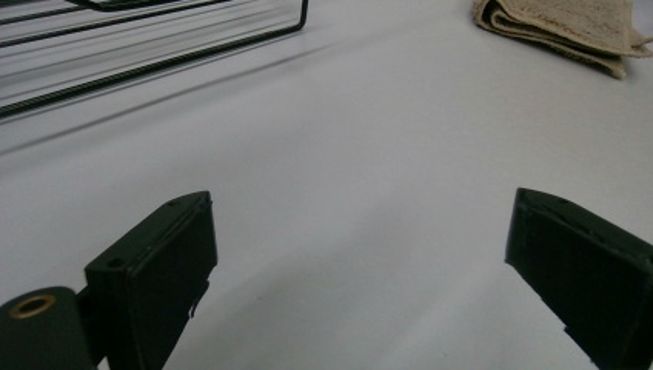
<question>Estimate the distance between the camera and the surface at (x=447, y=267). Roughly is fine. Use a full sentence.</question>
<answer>In camera coordinates, the surface at (x=447, y=267) has a depth of 145 mm.</answer>
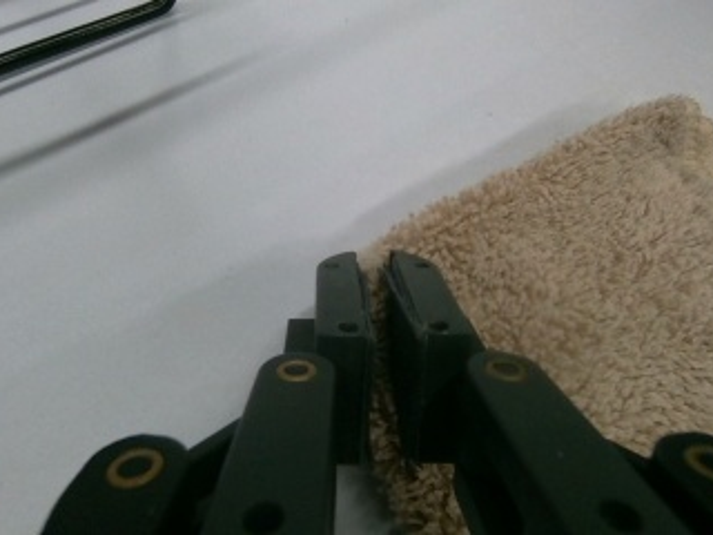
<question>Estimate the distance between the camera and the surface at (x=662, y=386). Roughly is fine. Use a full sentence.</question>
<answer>In camera coordinates, the surface at (x=662, y=386) has a depth of 98 mm.</answer>
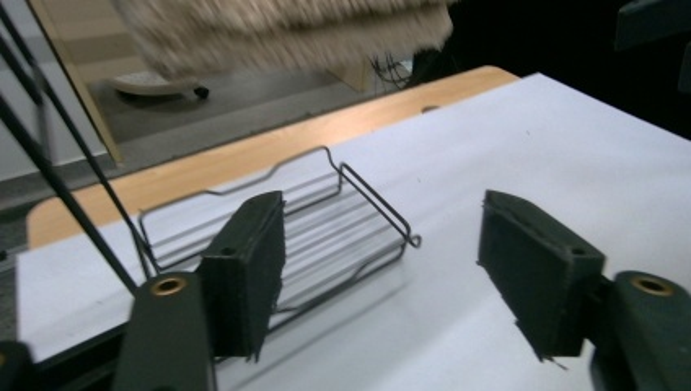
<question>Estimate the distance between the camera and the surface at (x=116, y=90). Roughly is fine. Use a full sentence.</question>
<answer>In camera coordinates, the surface at (x=116, y=90) has a depth of 1710 mm.</answer>
